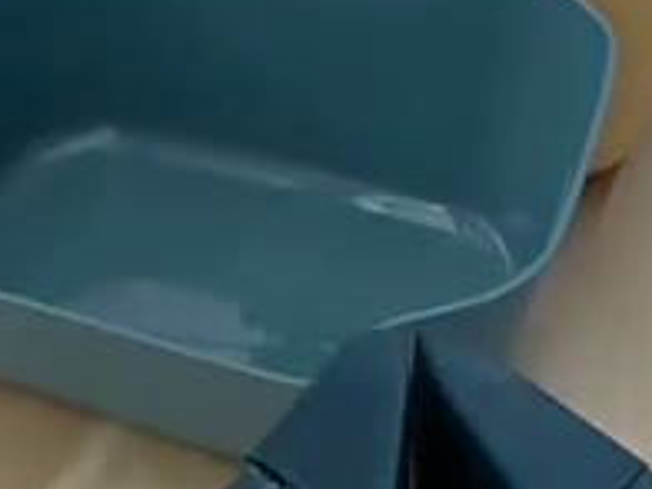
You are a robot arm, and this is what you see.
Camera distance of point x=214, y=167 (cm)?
50.5
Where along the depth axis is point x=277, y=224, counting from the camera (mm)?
481
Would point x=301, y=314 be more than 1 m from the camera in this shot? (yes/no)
no
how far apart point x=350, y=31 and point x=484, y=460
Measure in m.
0.384
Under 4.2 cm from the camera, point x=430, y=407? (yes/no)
no
